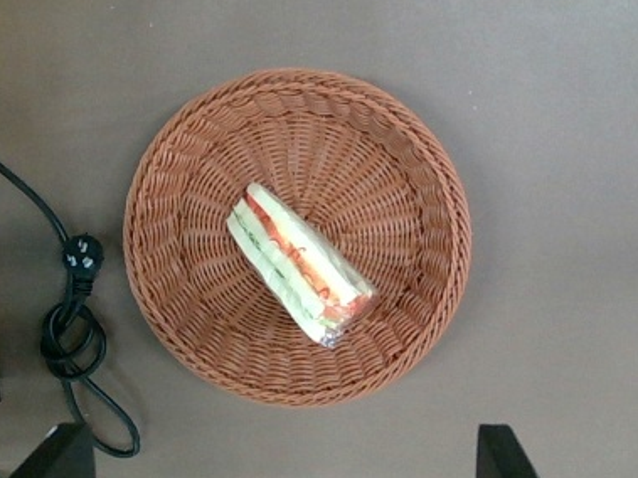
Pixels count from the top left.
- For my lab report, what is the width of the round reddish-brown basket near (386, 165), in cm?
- 29 cm.
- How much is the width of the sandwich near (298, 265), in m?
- 0.06 m.
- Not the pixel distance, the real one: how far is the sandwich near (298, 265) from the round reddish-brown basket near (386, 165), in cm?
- 13 cm.
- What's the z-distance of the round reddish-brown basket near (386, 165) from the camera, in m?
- 0.57 m.
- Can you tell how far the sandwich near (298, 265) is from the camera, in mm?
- 509 mm.
